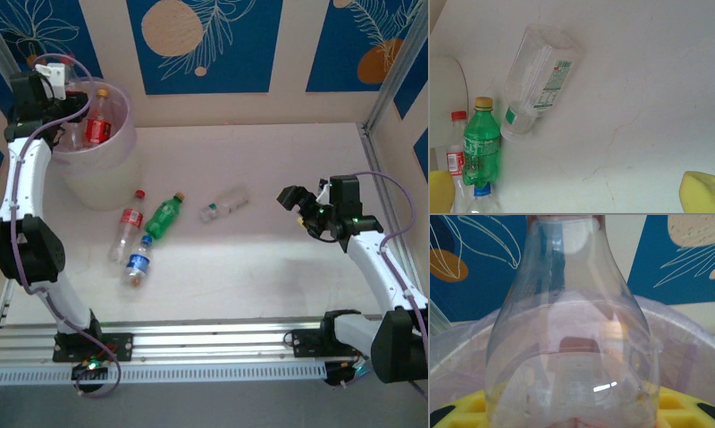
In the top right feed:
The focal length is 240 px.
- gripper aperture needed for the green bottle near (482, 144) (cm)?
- 6.2 centimeters
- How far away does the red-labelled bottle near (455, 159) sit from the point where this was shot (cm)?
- 45.9 centimeters
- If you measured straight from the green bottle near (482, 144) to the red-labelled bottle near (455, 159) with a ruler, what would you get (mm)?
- 99 millimeters
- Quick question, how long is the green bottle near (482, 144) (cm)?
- 17.3 centimeters
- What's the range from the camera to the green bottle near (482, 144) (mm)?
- 405 millimeters
